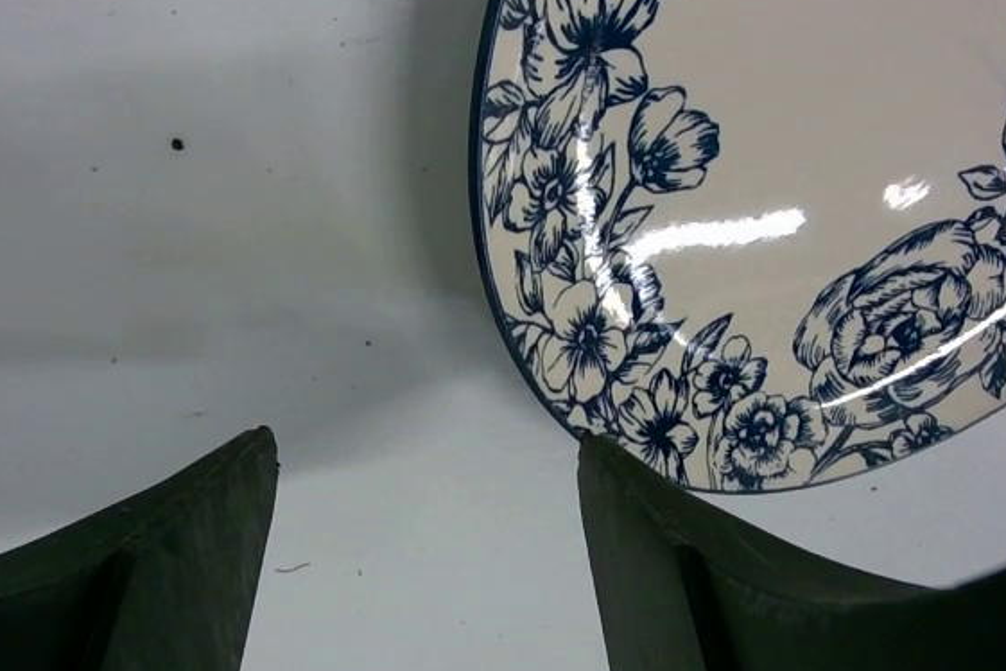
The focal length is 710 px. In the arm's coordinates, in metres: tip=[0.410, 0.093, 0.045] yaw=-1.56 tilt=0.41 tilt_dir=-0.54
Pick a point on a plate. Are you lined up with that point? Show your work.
Plate: at (748, 137)
Where the gripper would land: (400, 366)
Gap right in the image ≈ 0.083 m
Gap up in the image ≈ 0.054 m
Image right, in the arm's axes = (cos(yaw), sin(yaw)) = (cos(-1.56), sin(-1.56)) = (0.011, -1.000)
Image up, in the arm's axes = (-sin(yaw), cos(yaw)) = (1.000, 0.011)
Move = gap right × image right + gap up × image up = 0.083 × (0.011, -1.000) + 0.054 × (1.000, 0.011) = (0.055, -0.082) m
New position = tip + move = (0.410, 0.093) + (0.055, -0.082) = (0.465, 0.011) m
Length of the move = √(0.055² + (-0.082)²) = 0.099 m
Lined up (within 0.02 m)? 0.099 ≥ 0.02, so no
